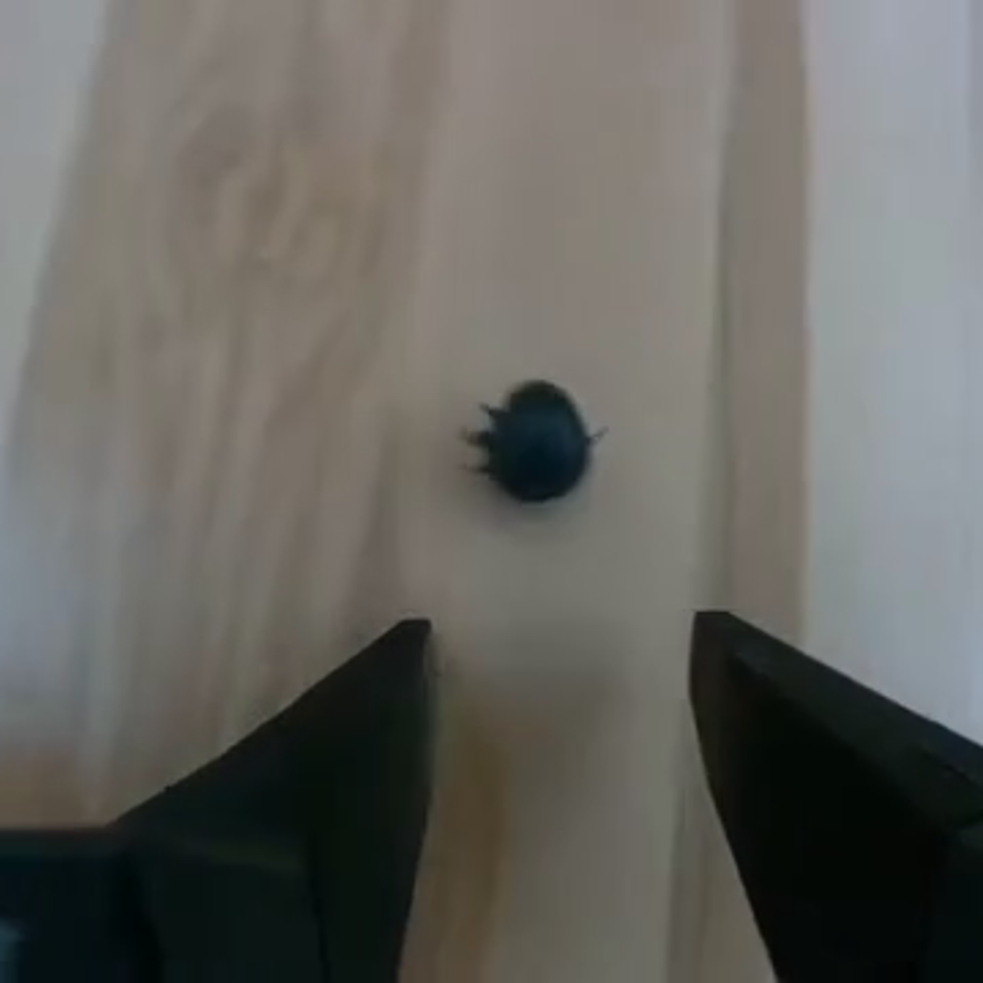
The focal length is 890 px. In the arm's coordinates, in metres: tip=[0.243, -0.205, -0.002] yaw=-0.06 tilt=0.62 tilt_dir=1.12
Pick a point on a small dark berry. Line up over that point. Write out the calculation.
Small dark berry: at (539, 446)
Going straight down, the gripper lands at: (544, 655)
Offset right in the picture ≈ -0.001 m
Offset up in the picture ≈ 0.027 m
Picture right, in the arm's axes = (cos(yaw), sin(yaw)) = (cos(-0.06), sin(-0.06)) = (0.998, -0.060)
Picture up, in the arm's axes = (-sin(yaw), cos(yaw)) = (0.060, 0.998)
Move = offset right × picture right + offset up × picture up = -0.001 × (0.998, -0.060) + 0.027 × (0.060, 0.998) = (0.001, 0.027) m
Goal = tip + move = (0.243, -0.205) + (0.001, 0.027) = (0.244, -0.178) m
Length of the move = √(0.001² + 0.027²) = 0.027 m
Already lined up (within 0.02 m)? 0.027 ≥ 0.02, so no
